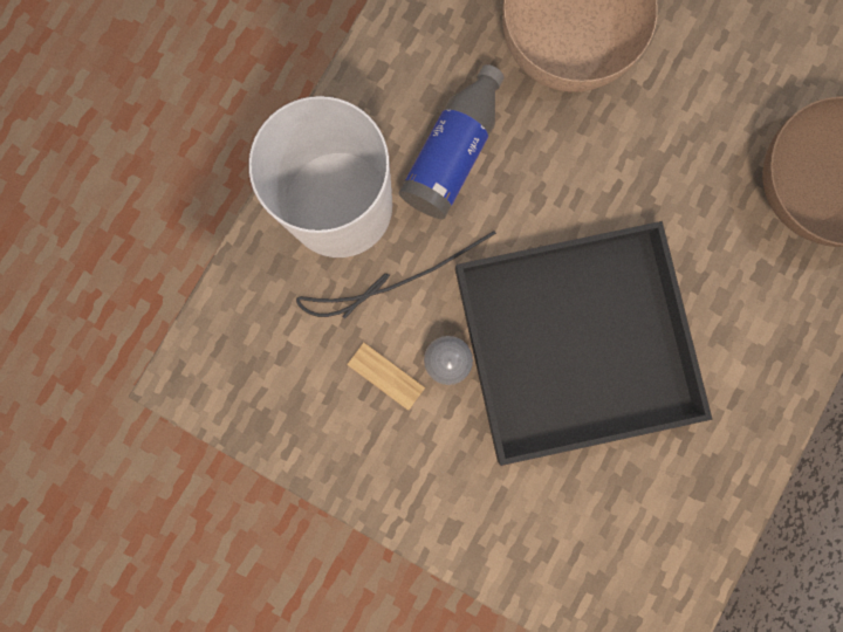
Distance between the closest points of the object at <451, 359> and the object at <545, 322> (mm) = 5 mm
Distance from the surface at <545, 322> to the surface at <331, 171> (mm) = 319 mm
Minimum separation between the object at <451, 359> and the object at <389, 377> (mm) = 20 mm
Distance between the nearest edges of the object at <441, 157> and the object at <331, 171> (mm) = 8 mm
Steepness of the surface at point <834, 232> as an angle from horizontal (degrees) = 42 deg
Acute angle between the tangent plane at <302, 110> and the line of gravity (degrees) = 1 deg
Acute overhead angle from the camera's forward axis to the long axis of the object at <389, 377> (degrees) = 54 deg
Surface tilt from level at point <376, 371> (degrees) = 0 deg
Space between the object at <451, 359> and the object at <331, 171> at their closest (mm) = 139 mm
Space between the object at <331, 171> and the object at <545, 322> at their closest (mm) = 96 mm
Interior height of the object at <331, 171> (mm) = 143 mm
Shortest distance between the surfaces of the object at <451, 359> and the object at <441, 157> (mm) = 140 mm
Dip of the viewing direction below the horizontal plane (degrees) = 85 deg
